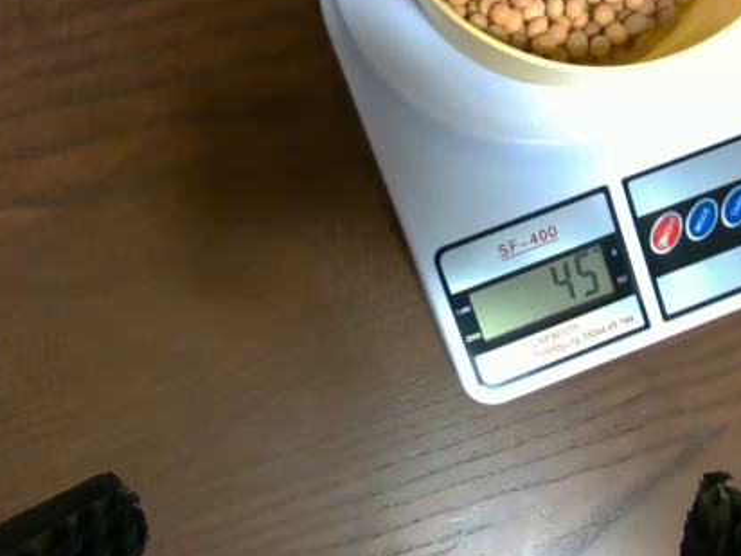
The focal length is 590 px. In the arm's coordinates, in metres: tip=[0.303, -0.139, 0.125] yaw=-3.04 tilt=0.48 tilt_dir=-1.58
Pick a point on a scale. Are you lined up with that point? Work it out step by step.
Scale: at (378, 112)
Spot straight below the gripper: (396, 405)
Gap right in the image ≈ -0.008 m
Gap up in the image ≈ 0.105 m
Image right, in the arm's axes = (cos(yaw), sin(yaw)) = (cos(-3.04), sin(-3.04)) = (-0.995, -0.101)
Image up, in the arm's axes = (-sin(yaw), cos(yaw)) = (0.101, -0.995)
Move = gap right * image right + gap up * image up = -0.008 * (-0.995, -0.101) + 0.105 * (0.101, -0.995) = (0.019, -0.104) m
Goal = tip + move = (0.303, -0.139) + (0.019, -0.104) = (0.322, -0.243) m
Distance to move = sqrt(0.019^2 + (-0.104)^2) = 0.106 m
Lined up (within 0.02 m)? 0.106 >= 0.02, so no
